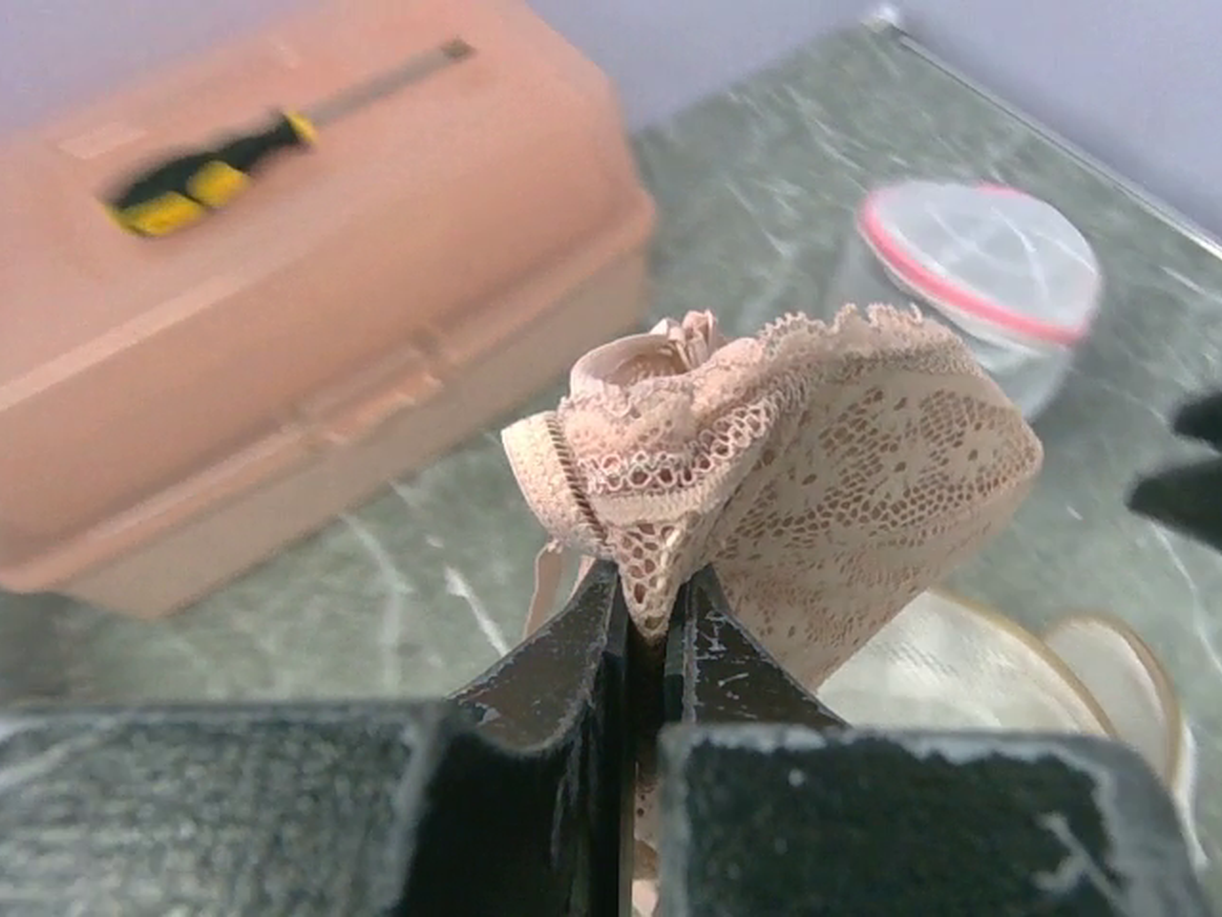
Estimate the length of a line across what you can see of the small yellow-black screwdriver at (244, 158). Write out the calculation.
Real span ~ 20.0 cm
Edge pixels: (120, 221), (468, 46)
Apparent span = sqrt((468 - 120)**2 + (221 - 46)**2) = 390 px
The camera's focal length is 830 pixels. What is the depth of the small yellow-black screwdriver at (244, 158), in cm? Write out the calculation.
Depth = focal length * real span / apparent span = 830 * 20.0 / 390 = 42.6 cm
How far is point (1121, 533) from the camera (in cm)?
52.2
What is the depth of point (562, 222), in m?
0.488
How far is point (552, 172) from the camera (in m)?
0.461
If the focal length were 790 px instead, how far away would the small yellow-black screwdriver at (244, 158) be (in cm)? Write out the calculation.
Depth = focal length * real span / apparent span = 790 * 20.0 / 390 = 40.5 cm
